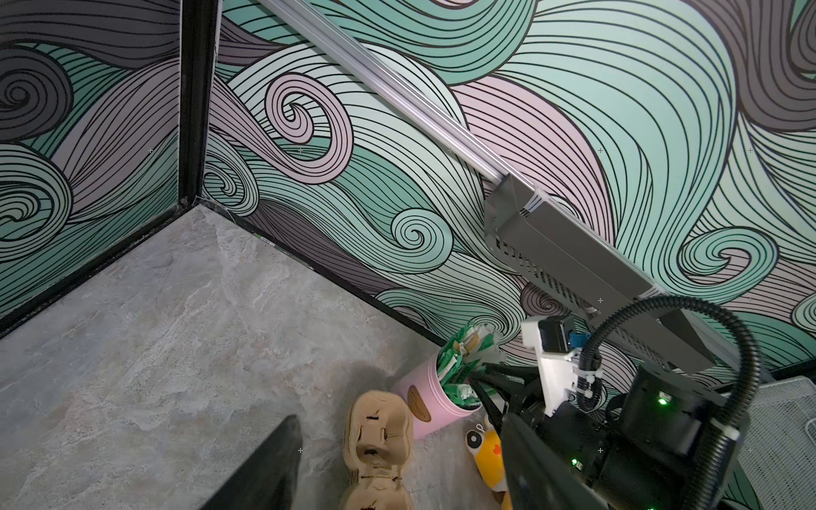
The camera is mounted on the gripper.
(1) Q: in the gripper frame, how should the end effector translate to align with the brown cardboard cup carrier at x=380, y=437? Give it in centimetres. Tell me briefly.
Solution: It needs 3.1 cm left and 36.0 cm down.
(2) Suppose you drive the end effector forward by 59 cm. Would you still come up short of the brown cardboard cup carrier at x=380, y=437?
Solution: no
